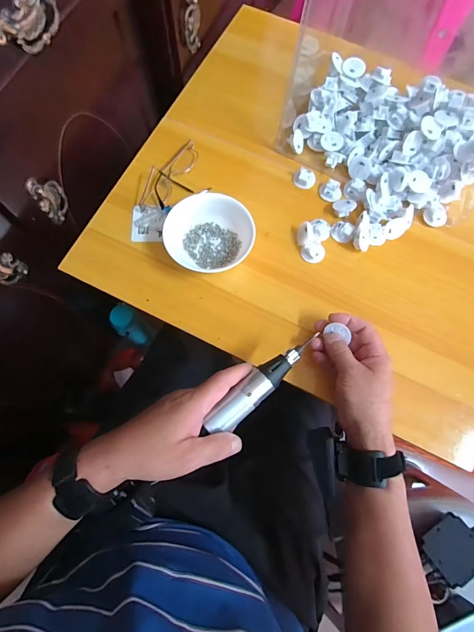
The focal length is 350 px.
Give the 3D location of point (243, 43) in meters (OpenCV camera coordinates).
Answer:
(0.011, -0.477, 0.616)

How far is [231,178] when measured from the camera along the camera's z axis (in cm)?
53.7

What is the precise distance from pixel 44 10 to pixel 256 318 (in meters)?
0.40

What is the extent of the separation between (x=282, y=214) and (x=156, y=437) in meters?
0.37

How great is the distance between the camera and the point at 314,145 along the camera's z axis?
0.54m

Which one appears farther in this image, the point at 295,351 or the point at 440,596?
the point at 440,596

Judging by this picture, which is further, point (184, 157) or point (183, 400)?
point (184, 157)

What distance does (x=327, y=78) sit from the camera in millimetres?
527

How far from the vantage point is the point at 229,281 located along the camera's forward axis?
1.589 feet

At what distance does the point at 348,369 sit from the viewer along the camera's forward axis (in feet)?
1.26

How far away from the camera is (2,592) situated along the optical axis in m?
0.30

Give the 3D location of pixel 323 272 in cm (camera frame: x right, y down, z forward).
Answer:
(12.1, -6.1, 49.2)

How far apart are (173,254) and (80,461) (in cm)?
25.7

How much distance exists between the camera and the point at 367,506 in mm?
358

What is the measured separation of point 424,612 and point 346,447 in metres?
0.15

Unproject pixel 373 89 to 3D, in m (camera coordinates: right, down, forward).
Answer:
(0.199, -0.329, 0.513)

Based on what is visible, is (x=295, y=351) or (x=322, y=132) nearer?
(x=295, y=351)

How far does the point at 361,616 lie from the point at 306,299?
34.0 cm

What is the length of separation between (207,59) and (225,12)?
0.10 meters

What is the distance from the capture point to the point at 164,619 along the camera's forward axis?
0.29m

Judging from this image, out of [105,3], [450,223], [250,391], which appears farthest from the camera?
[450,223]

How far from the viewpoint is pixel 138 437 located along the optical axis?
1.024 feet

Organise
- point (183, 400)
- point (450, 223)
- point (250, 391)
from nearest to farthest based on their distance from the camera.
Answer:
point (183, 400) → point (250, 391) → point (450, 223)
